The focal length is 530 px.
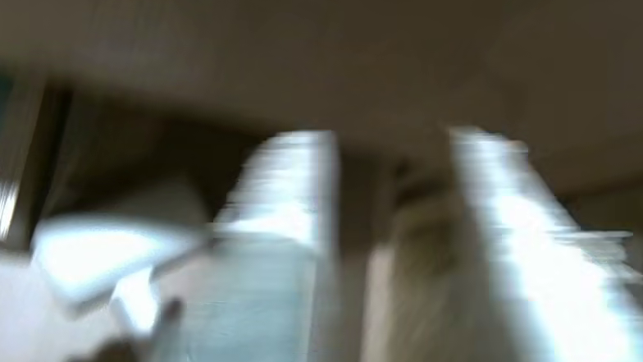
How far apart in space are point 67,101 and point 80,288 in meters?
0.137

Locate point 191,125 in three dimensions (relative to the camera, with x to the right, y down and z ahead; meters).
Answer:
(-0.105, -0.046, 0.435)

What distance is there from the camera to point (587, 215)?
1.119 ft

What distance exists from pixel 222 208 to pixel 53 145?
13.3 centimetres

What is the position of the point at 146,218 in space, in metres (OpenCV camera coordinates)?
(-0.133, 0.029, 0.409)

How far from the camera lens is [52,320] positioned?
434 millimetres

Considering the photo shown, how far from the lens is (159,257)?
410 millimetres

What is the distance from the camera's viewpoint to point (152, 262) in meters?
0.407

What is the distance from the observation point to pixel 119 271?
0.395 m

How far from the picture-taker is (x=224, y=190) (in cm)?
43.8

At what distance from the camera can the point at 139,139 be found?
1.365 feet

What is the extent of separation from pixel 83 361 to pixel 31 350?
3.9 cm

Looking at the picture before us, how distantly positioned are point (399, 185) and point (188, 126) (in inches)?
7.06

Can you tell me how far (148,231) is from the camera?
40.9 centimetres

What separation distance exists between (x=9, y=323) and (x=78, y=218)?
4.38 inches

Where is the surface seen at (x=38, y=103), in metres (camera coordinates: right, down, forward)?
(-0.184, -0.051, 0.350)

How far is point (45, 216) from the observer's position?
38.5 cm

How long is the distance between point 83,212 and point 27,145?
2.77 inches
